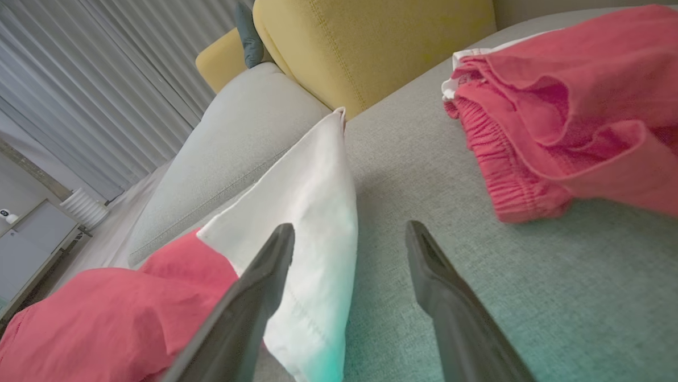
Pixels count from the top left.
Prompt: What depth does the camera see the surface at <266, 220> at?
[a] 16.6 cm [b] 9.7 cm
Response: [a]

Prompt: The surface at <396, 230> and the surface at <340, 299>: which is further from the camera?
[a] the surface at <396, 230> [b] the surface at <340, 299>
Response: [a]

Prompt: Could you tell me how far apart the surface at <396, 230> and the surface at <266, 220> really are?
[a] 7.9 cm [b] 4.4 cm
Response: [a]

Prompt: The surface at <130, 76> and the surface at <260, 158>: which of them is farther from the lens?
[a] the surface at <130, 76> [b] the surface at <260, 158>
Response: [a]

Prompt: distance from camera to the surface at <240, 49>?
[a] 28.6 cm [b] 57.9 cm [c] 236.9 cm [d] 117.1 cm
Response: [c]

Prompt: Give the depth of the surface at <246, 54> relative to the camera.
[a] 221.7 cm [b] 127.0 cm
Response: [a]

